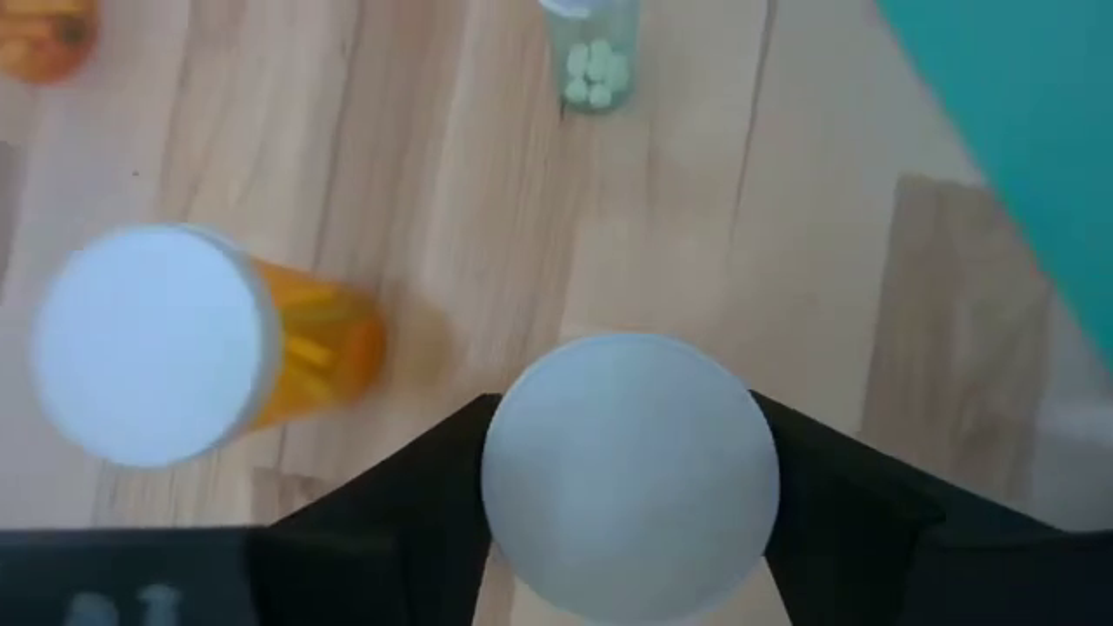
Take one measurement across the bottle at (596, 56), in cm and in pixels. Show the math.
True span ≈ 2.4 cm
Endpoints: (552, 56), (635, 56)
Span in the image = 635 - 552 = 83 px
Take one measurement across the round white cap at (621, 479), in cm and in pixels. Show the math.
True span ≈ 4.5 cm
Endpoints: (482, 479), (778, 479)
Span in the image = 778 - 482 = 296 px
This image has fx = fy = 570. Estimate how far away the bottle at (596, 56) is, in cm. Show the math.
Depth = focal length × true span / span in the image = 570 × 2.4 / 83 = 16.5 cm
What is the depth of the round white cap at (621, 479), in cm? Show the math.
Depth = focal length × true span / span in the image = 570 × 4.5 / 296 = 8.7 cm
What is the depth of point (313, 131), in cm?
17.4
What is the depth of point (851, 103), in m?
0.163
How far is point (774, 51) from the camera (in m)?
0.165
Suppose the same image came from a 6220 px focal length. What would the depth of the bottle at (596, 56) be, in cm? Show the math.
Depth = focal length × true span / span in the image = 6220 × 2.4 / 83 = 179.9 cm
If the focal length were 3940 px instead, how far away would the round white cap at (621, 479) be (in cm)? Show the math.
Depth = focal length × true span / span in the image = 3940 × 4.5 / 296 = 59.9 cm
